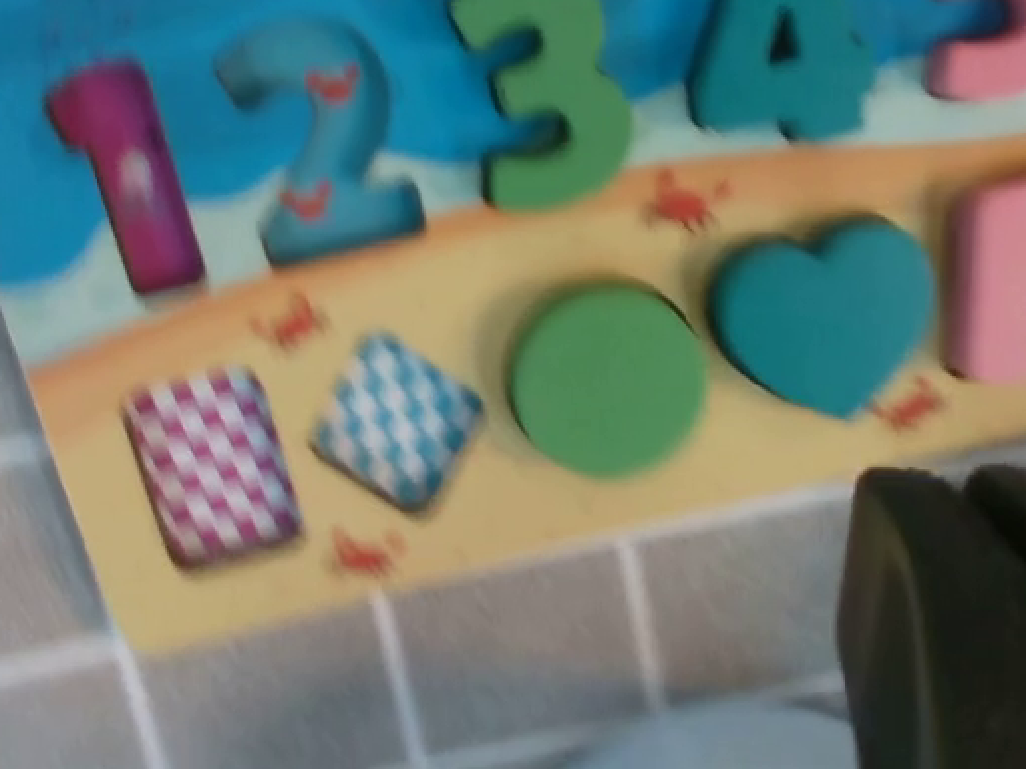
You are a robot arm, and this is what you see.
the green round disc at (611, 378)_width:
3.4 centimeters.
